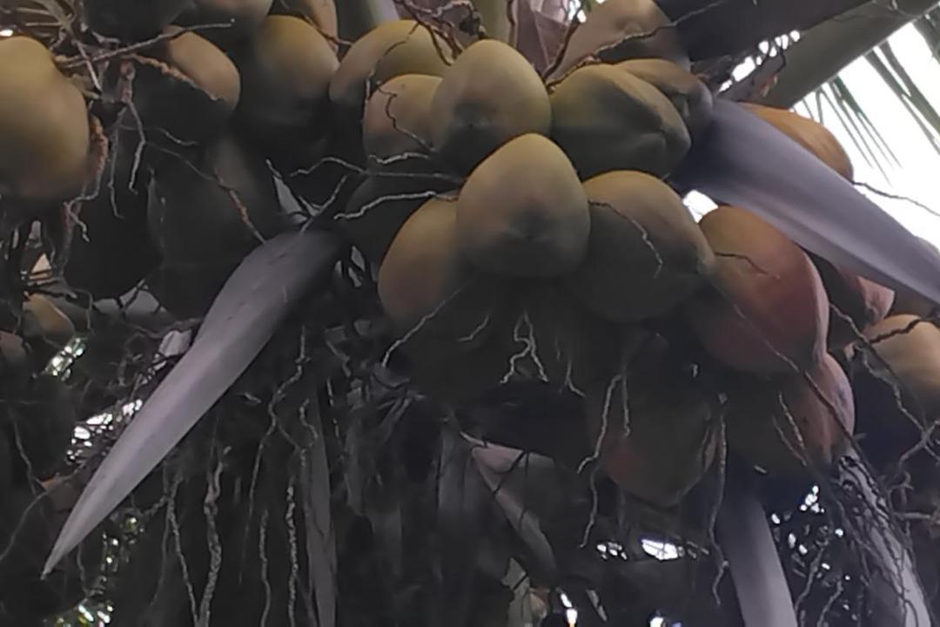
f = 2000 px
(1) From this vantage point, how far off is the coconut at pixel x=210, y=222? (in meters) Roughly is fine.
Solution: about 2.69 meters
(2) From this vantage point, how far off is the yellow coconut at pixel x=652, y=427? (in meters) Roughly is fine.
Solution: about 2.62 meters
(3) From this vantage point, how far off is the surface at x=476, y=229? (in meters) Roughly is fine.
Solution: about 2.43 meters
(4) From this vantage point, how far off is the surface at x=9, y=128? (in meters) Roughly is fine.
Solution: about 2.40 meters
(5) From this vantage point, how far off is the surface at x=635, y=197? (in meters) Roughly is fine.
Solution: about 2.48 meters
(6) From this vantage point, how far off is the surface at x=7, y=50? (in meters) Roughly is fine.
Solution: about 2.47 meters
